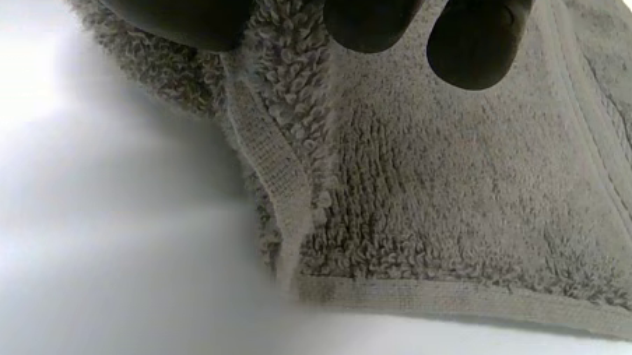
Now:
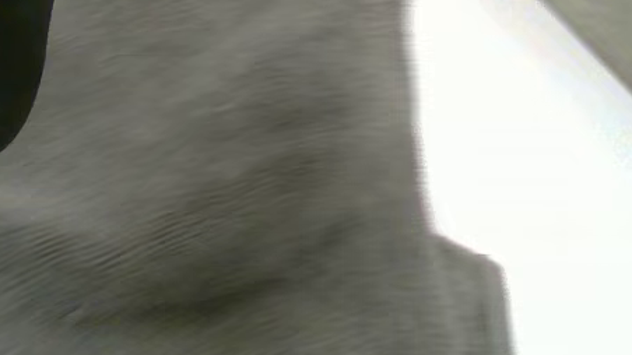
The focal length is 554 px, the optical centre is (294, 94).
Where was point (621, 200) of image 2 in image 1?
out of view
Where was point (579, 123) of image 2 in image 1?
out of view
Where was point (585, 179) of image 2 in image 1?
out of view
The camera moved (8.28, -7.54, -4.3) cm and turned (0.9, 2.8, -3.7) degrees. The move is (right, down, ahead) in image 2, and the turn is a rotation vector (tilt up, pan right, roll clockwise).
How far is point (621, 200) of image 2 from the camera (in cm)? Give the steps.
In image 1: out of view, so can't triangulate
Depth by eye ≈ 49.9 cm
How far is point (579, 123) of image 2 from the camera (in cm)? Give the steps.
In image 1: out of view, so can't triangulate
Depth by eye ≈ 56.0 cm
